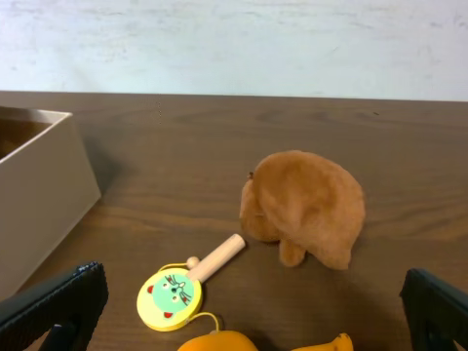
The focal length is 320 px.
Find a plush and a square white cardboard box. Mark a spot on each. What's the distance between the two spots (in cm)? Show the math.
Plush: pixel (303, 203), depth ≈ 24.5 cm
Square white cardboard box: pixel (13, 211), depth ≈ 24.6 cm
Difference across the image ≈ 22.7 cm
Depth difference = 24.6 − 24.5 = 0.1 cm
Distance = √(difference across the image² + depth difference²) = √(22.7² + 0.1²) = 22.7 cm
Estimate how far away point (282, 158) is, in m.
0.266
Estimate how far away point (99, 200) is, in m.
0.349
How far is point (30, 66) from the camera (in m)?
0.581
